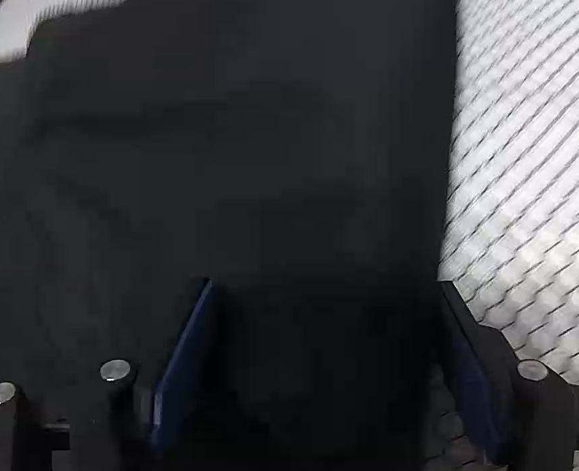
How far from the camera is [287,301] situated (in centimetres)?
13.1

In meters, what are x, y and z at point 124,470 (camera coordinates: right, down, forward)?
(-0.028, 0.041, 0.058)

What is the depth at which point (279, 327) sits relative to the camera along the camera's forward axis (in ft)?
0.421

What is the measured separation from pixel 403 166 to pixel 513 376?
82 mm

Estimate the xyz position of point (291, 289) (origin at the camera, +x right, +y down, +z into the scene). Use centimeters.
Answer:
(0.1, 1.7, 13.2)

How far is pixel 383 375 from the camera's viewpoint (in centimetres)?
11.7

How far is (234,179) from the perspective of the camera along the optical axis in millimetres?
153

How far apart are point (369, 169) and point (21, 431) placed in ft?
0.416

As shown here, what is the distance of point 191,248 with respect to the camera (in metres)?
0.147

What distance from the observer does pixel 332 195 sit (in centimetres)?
13.8

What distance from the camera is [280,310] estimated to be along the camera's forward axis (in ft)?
0.427

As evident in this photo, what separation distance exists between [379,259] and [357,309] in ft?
0.057

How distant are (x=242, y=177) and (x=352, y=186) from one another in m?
0.042

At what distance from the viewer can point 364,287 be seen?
0.413 ft

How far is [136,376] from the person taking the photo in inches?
3.21

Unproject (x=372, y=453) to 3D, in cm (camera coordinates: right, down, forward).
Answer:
(2.3, 6.6, 10.9)

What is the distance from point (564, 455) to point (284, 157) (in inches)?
5.06
